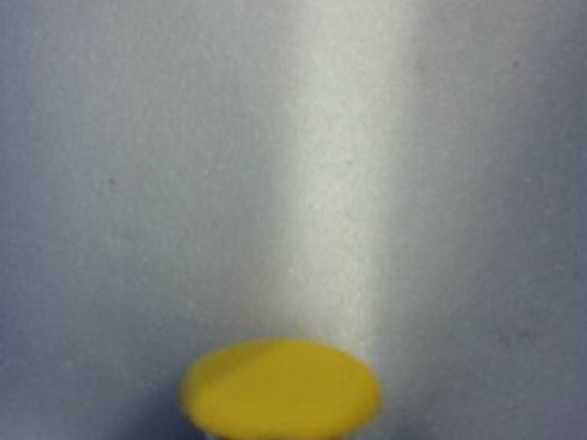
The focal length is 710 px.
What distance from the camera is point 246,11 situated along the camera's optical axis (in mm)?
147

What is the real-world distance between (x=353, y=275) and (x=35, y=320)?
2.75 inches

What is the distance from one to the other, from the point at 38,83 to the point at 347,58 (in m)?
0.06

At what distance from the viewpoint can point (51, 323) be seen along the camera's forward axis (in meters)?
0.15

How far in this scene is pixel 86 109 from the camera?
5.75 inches

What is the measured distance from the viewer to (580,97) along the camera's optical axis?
15.4cm

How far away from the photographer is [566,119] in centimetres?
15.4

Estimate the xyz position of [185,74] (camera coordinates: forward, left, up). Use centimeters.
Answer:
(14.7, 2.2, 3.0)

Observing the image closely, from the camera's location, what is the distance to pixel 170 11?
0.14 metres

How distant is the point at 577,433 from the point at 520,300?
0.03m

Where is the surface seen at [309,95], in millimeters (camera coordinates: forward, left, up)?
(149, -3, 26)

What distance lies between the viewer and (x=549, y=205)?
0.16m

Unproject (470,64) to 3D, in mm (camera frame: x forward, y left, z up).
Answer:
(151, -36, 32)

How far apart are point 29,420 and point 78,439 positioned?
0.038ft

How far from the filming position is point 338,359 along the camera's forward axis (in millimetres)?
155

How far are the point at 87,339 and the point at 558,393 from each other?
10.5 cm

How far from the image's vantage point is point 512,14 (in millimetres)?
151

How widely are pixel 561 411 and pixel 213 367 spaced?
0.259 ft
